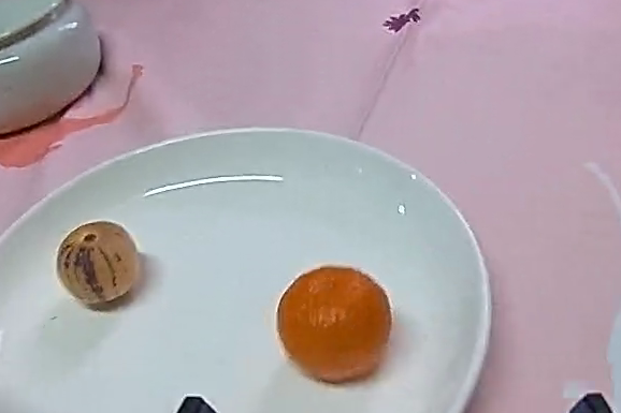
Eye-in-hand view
> With the camera looking straight north, which compass direction, west or east, leads from the orange fruit near (331,316) toward the small yellow fruit near (98,263)?
West
> Trading the positions of the small yellow fruit near (98,263) and the orange fruit near (331,316), which of them, the small yellow fruit near (98,263) or the orange fruit near (331,316), moves to the right?
The small yellow fruit
> Which way should the wrist camera pan, left or right, to bring the white plate near (51,394) to the middle of the image?
Left
